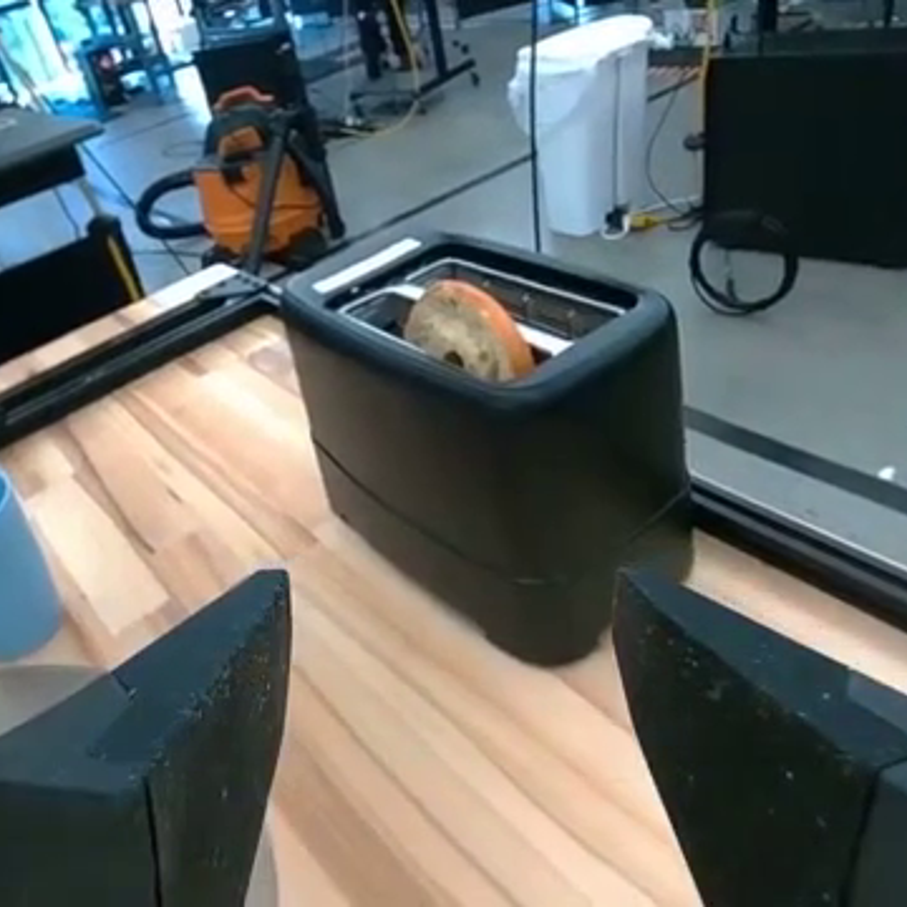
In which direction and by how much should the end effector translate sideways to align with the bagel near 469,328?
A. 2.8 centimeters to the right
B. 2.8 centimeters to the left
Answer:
A
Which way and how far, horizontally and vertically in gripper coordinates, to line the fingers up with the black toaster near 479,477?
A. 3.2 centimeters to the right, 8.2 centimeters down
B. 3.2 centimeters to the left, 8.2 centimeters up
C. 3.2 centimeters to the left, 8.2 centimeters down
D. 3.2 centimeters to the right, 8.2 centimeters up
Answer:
A
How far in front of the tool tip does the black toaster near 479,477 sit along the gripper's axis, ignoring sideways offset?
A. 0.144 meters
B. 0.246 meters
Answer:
B
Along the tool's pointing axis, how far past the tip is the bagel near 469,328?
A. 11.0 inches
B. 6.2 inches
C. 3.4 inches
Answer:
A
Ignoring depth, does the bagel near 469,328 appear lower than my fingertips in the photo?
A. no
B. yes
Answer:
A
